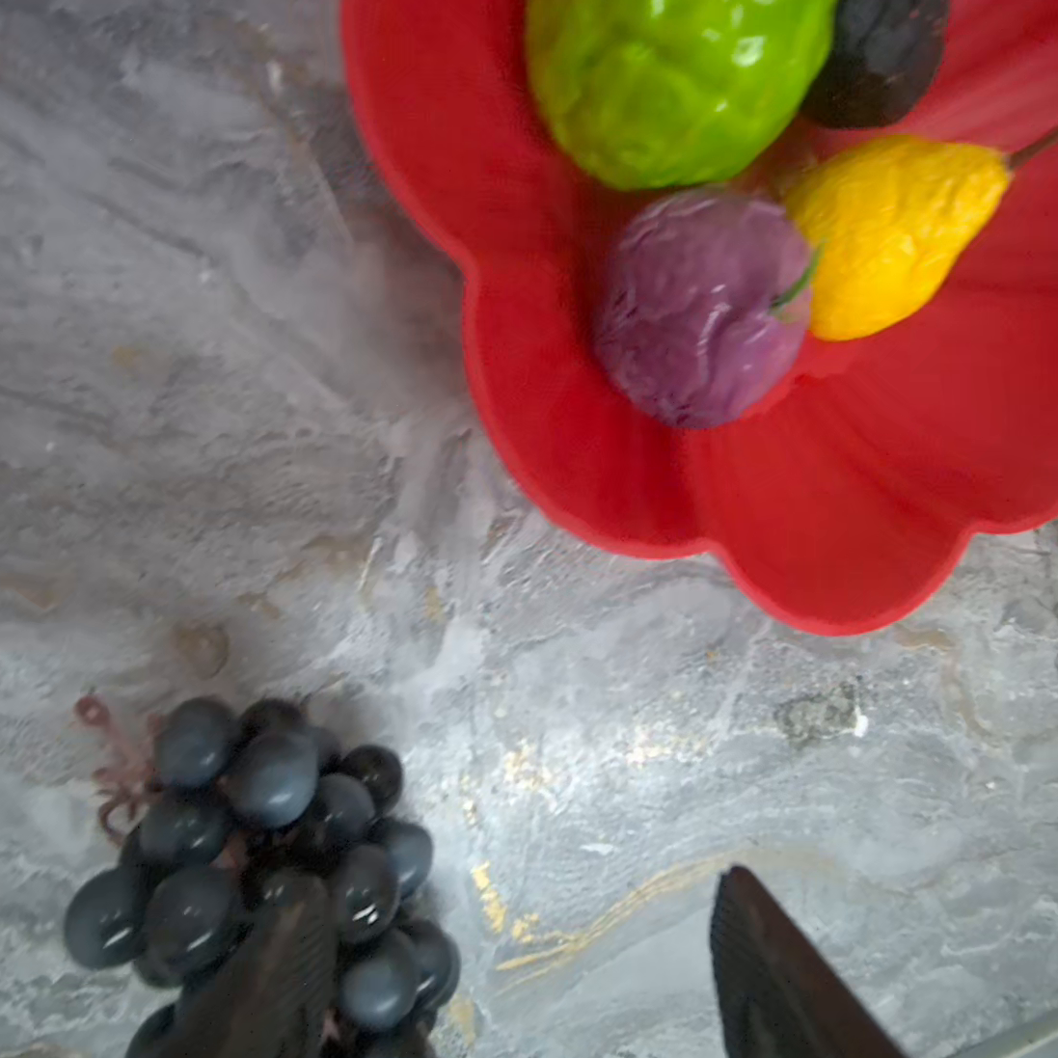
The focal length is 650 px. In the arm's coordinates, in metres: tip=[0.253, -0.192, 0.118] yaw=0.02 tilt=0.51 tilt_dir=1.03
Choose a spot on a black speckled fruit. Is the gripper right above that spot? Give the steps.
Black speckled fruit: pixel (105, 920)
Spot straight below the gripper: (413, 704)
Gap right in the picture ≈ -0.068 m
Gap up in the picture ≈ -0.023 m
Picture right, in the arm's axes = (cos(yaw), sin(yaw)) = (cos(0.02), sin(0.02)) = (1.000, 0.020)
Picture up, in the arm's axes = (-sin(yaw), cos(yaw)) = (-0.020, 1.000)
Move = gap right × picture right + gap up × picture up = -0.068 × (1.000, 0.020) + (-0.023) × (-0.020, 1.000) = (-0.068, -0.024) m
New position = tip + move = (0.253, -0.192) + (-0.068, -0.024) = (0.185, -0.216) m
Length of the move = √((-0.068)² + (-0.024)²) = 0.072 m
Lined up (within 0.02 m)? 0.072 ≥ 0.02, so no
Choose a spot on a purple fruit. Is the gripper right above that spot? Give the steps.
Purple fruit: pixel (703, 321)
Spot straight below the gripper: (413, 704)
Gap right in the picture ≈ 0.065 m
Gap up in the picture ≈ 0.098 m
Picture right, in the arm's axes = (cos(yaw), sin(yaw)) = (cos(0.02), sin(0.02)) = (1.000, 0.020)
Picture up, in the arm's axes = (-sin(yaw), cos(yaw)) = (-0.020, 1.000)
Move = gap right × picture right + gap up × picture up = 0.065 × (1.000, 0.020) + 0.098 × (-0.020, 1.000) = (0.063, 0.099) m
New position = tip + move = (0.253, -0.192) + (0.063, 0.099) = (0.316, -0.093) m
Length of the move = √(0.063² + 0.099²) = 0.117 m
Lined up (within 0.02 m)? 0.117 ≥ 0.02, so no
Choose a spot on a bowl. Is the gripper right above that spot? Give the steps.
Bowl: pixel (935, 434)
Spot straight below the gripper: (413, 704)
Gap right in the picture ≈ 0.171 m
Gap up in the picture ≈ 0.078 m
Picture right, in the arm's axes = (cos(yaw), sin(yaw)) = (cos(0.02), sin(0.02)) = (1.000, 0.020)
Picture up, in the arm's axes = (-sin(yaw), cos(yaw)) = (-0.020, 1.000)
Move = gap right × picture right + gap up × picture up = 0.171 × (1.000, 0.020) + 0.078 × (-0.020, 1.000) = (0.169, 0.081) m
New position = tip + move = (0.253, -0.192) + (0.169, 0.081) = (0.422, -0.111) m
Length of the move = √(0.169² + 0.081²) = 0.187 m
Lined up (within 0.02 m)? 0.187 ≥ 0.02, so no
